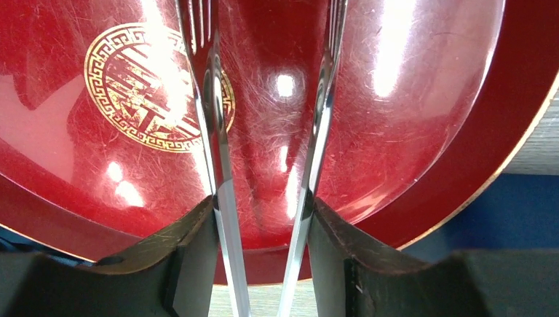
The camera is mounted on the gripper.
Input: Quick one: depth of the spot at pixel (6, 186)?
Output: 19.8 centimeters
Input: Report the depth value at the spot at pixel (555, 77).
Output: 10.4 centimeters
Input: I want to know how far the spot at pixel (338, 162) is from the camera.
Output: 17.0 centimeters
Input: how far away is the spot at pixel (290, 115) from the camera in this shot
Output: 15.1 centimeters
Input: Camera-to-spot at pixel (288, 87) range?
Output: 14.0 centimeters
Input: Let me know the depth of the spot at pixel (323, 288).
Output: 10.0 centimeters
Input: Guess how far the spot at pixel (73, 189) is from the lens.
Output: 20.4 centimeters
